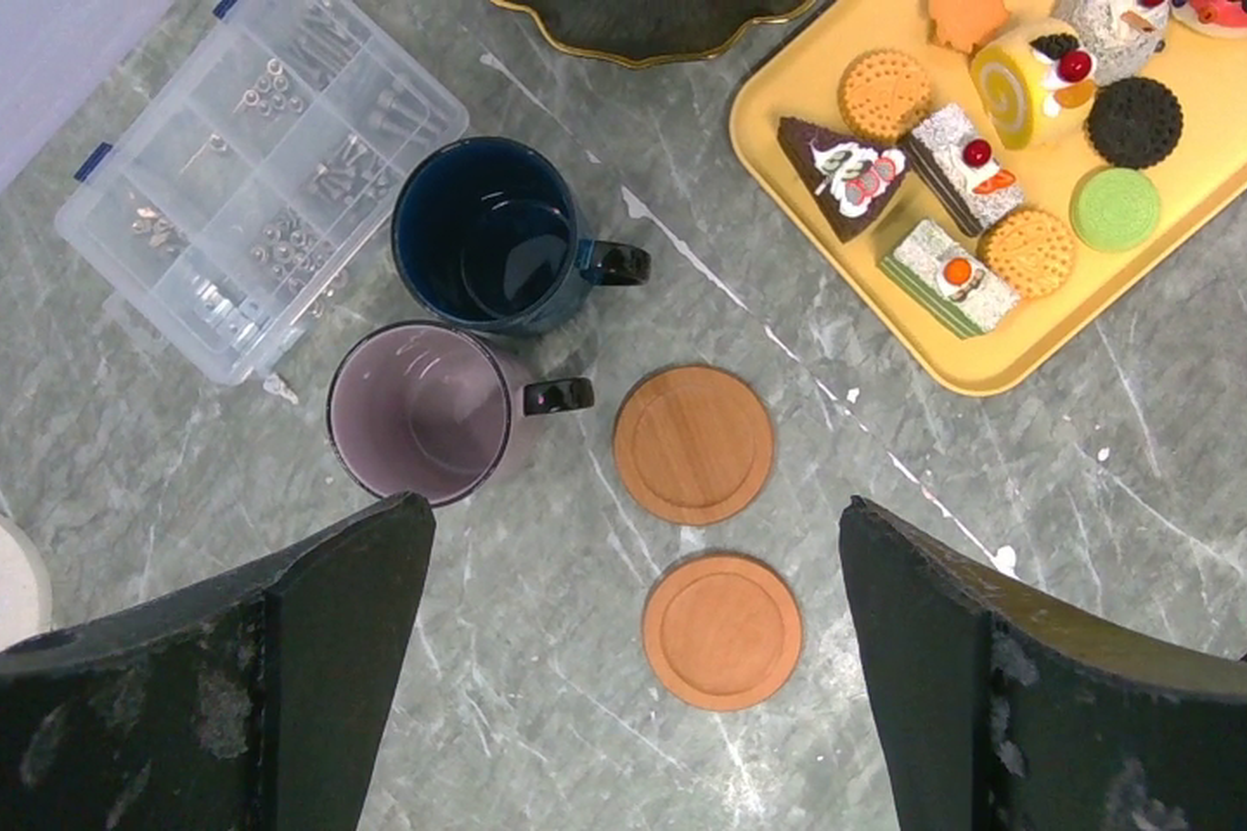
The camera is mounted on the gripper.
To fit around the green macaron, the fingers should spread 47mm.
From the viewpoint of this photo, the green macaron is 401mm away.
